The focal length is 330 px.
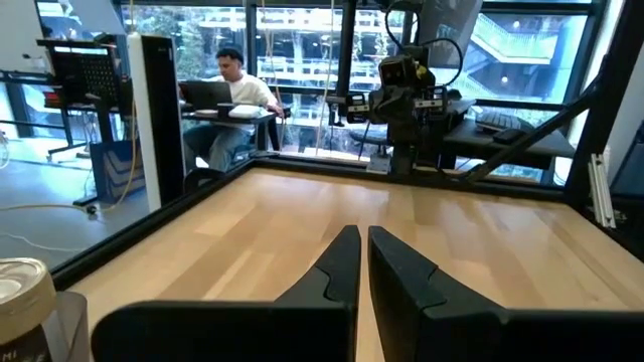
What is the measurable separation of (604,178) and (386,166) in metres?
0.42

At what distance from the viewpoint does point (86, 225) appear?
2330mm

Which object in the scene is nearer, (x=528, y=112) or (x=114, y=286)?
(x=114, y=286)

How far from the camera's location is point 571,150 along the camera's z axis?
801mm

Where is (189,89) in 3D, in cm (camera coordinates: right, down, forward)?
(-94.5, -66.1, 226.6)

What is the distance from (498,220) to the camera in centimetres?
57.6

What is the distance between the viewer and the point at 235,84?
96.99 inches

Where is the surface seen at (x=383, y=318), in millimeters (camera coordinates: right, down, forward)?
(15, 34, 83)

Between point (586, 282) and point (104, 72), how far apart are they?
2.56 m

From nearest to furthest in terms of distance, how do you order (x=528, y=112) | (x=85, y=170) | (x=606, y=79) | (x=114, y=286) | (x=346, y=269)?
(x=346, y=269), (x=114, y=286), (x=606, y=79), (x=528, y=112), (x=85, y=170)

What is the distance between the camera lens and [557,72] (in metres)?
2.79

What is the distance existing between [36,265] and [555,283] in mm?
523

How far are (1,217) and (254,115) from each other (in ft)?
6.84

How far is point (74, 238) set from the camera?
2164 millimetres

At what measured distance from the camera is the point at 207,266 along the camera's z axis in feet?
1.35

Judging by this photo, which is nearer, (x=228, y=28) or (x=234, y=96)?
(x=234, y=96)

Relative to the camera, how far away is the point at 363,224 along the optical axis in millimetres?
539
